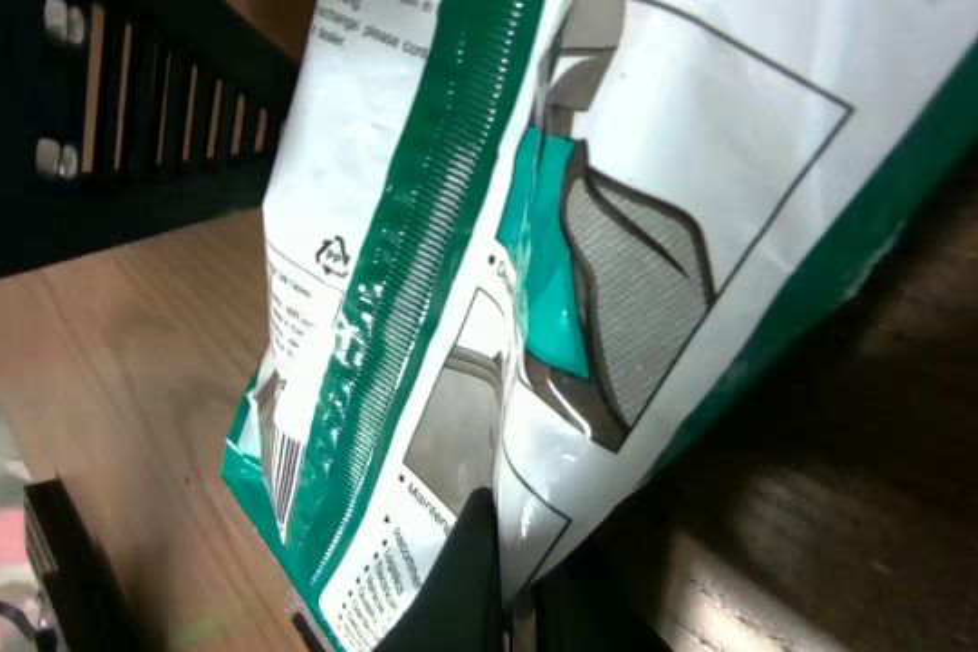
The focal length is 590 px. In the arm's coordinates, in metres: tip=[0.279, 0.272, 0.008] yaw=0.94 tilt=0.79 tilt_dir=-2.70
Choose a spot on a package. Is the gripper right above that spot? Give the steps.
Package: at (598, 183)
Where the gripper would land: (583, 503)
Offset right in the picture: about 0.021 m
Offset up in the picture: about 0.054 m
Picture right, in the arm's axes = (cos(yaw), sin(yaw)) = (cos(0.94), sin(0.94)) = (0.590, 0.808)
Picture up, in the arm's axes = (-sin(yaw), cos(yaw)) = (-0.808, 0.590)
Move = offset right * picture right + offset up * picture up = 0.021 * (0.590, 0.808) + 0.054 * (-0.808, 0.590) = (-0.031, 0.049) m
New position = tip + move = (0.279, 0.272) + (-0.031, 0.049) = (0.248, 0.321) m
Length of the move = sqrt((-0.031)^2 + 0.049^2) = 0.058 m
Lined up (within 0.02 m)? 0.058 >= 0.02, so no
